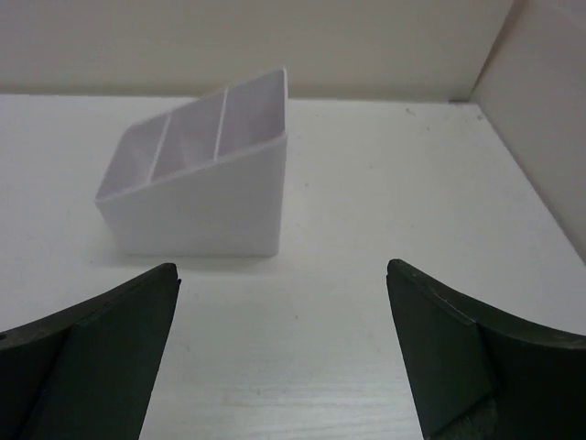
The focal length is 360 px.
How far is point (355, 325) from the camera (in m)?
0.285
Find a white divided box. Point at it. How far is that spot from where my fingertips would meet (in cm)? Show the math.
Where the fingertips would meet: at (282, 269), depth ≈ 14.9 cm
White divided box: at (192, 185), depth ≈ 26.5 cm
Ahead = object depth − fingertip depth = 26.5 − 14.9 = 11.6 cm
Right of the fingertips ≈ -7.0 cm
Down from the fingertips ≈ -4.6 cm
Total distance = √(ahead² + right² + down²) = √(11.6² + (-7.0)² + (-4.6)²) = 14.3 cm
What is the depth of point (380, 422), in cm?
24.2
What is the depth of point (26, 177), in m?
0.366
